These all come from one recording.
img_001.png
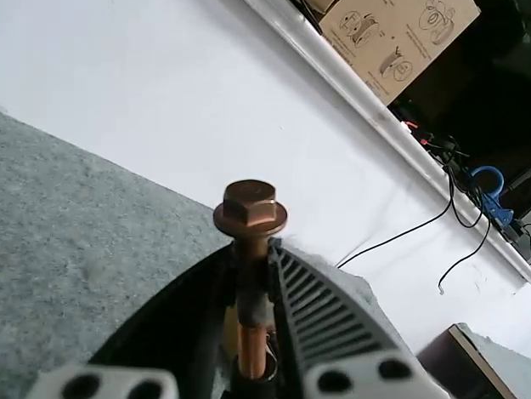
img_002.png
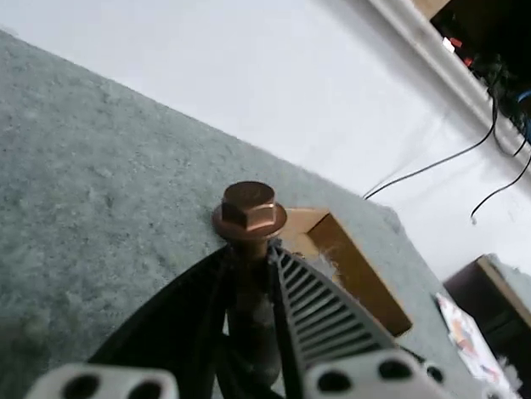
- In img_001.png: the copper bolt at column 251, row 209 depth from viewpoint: 99 mm
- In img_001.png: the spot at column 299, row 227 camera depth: 662 mm
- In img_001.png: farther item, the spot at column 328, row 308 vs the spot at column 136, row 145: The spot at column 136, row 145
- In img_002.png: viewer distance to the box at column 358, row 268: 439 mm
